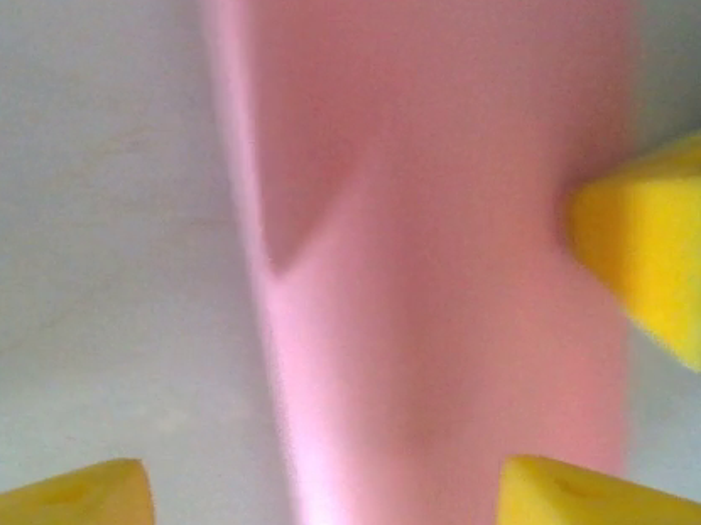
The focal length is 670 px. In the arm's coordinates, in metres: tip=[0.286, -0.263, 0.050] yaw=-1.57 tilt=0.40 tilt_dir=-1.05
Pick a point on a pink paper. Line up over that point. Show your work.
Pink paper: pixel (419, 32)
Where the gripper would land: (255, 385)
Gap right in the picture ≈ 0.032 m
Gap up in the picture ≈ 0.064 m
Picture right, in the arm's axes = (cos(yaw), sin(yaw)) = (cos(-1.57), sin(-1.57)) = (0.001, -1.000)
Picture up, in the arm's axes = (-sin(yaw), cos(yaw)) = (1.000, 0.001)
Move = gap right × picture right + gap up × picture up = 0.032 × (0.001, -1.000) + 0.064 × (1.000, 0.001) = (0.064, -0.032) m
Target = tip + move = (0.286, -0.263) + (0.064, -0.032) = (0.350, -0.295) m
Distance to move = √(0.064² + (-0.032)²) = 0.072 m
Lined up already (within 0.02 m)? 0.072 ≥ 0.02, so no
